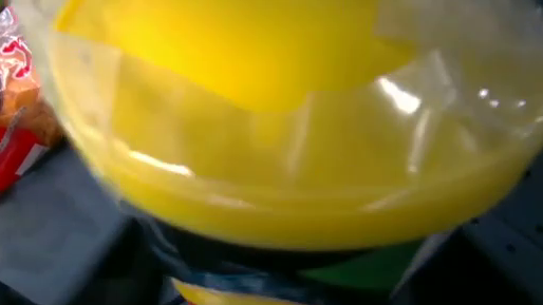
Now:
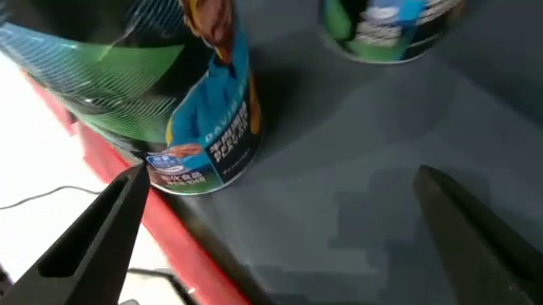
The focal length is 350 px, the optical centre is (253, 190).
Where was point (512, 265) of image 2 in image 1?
on the gripper
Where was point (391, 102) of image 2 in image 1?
out of view
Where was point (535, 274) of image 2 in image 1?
on the gripper
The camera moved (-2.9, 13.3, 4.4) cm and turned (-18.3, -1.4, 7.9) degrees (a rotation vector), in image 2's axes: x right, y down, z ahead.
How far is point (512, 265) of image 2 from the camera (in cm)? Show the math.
In image 1: it moves with the camera, so can't triangulate
Depth ≈ 8.1 cm
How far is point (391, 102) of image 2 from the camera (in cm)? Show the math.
In image 1: out of view, so can't triangulate
Depth ≈ 16.2 cm
